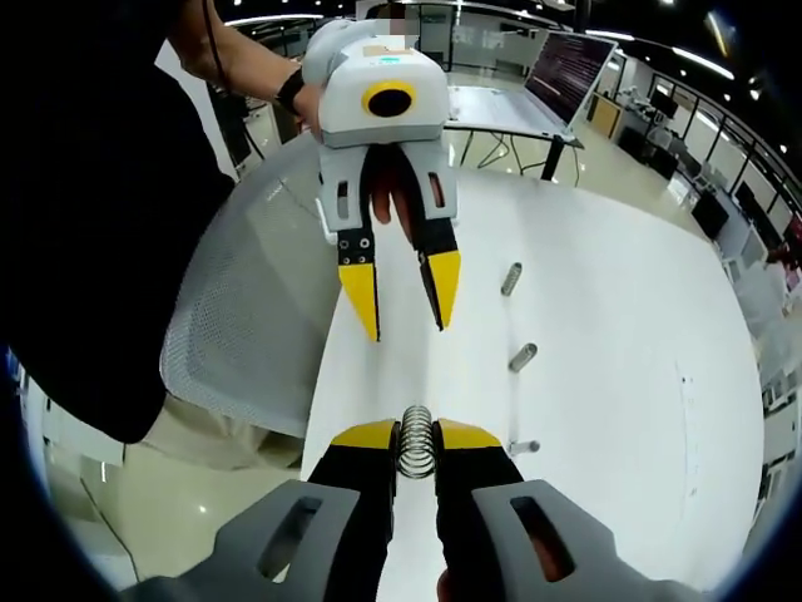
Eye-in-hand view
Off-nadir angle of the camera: 33°
